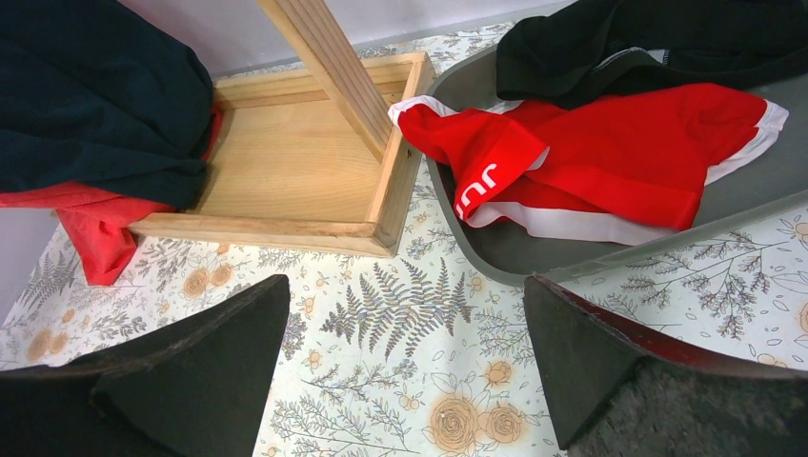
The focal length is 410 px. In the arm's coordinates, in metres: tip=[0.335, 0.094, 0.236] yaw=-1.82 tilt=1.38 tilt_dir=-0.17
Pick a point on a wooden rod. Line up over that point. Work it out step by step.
Wooden rod: at (304, 19)
Where the gripper would land: (511, 377)
Gap right in the picture ≈ -0.091 m
Gap up in the picture ≈ 0.230 m
Picture right, in the arm's axes = (cos(yaw), sin(yaw)) = (cos(-1.82), sin(-1.82)) = (-0.247, -0.969)
Picture up, in the arm's axes = (-sin(yaw), cos(yaw)) = (0.969, -0.247)
Move = gap right × picture right + gap up × picture up = -0.091 × (-0.247, -0.969) + 0.230 × (0.969, -0.247) = (0.245, 0.031) m
Goal = tip + move = (0.335, 0.094) + (0.245, 0.031) = (0.580, 0.125) m
Distance to move = √(0.245² + 0.031²) = 0.247 m
Lined up before the move (within 0.02 m)? 0.247 ≥ 0.02, so no
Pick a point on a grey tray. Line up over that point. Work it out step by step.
Grey tray: at (764, 189)
Where the gripper would land: (511, 377)
Gap right in the picture ≈ 0.217 m
Gap up in the picture ≈ 0.132 m
Picture right, in the arm's axes = (cos(yaw), sin(yaw)) = (cos(-1.82), sin(-1.82)) = (-0.247, -0.969)
Picture up, in the arm's axes = (-sin(yaw), cos(yaw)) = (0.969, -0.247)
Move = gap right × picture right + gap up × picture up = 0.217 × (-0.247, -0.969) + 0.132 × (0.969, -0.247) = (0.074, -0.243) m
Goal = tip + move = (0.335, 0.094) + (0.074, -0.243) = (0.409, -0.149) m
Distance to move = √(0.074² + (-0.243)²) = 0.254 m
Lined up before the move (within 0.02 m)? 0.254 ≥ 0.02, so no
